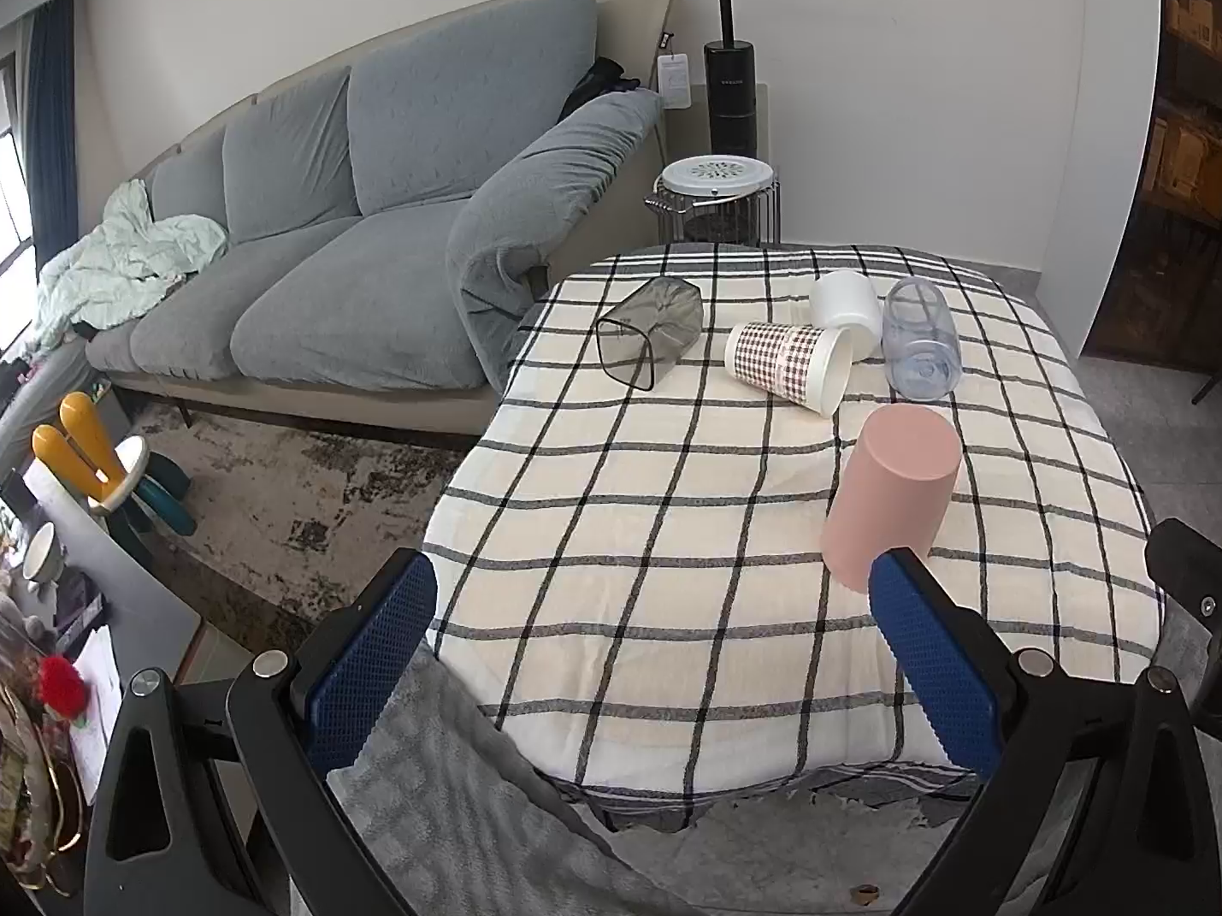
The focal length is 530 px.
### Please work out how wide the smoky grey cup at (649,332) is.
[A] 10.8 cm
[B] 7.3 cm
[B] 7.3 cm

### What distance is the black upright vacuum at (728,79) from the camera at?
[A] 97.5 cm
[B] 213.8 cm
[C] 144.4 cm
[A] 97.5 cm

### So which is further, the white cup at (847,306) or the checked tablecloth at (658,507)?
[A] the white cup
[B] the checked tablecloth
[A] the white cup

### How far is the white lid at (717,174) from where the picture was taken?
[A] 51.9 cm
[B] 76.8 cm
[B] 76.8 cm

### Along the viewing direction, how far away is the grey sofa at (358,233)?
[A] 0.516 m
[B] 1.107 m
[B] 1.107 m

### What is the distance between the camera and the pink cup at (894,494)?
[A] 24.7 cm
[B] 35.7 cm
[A] 24.7 cm

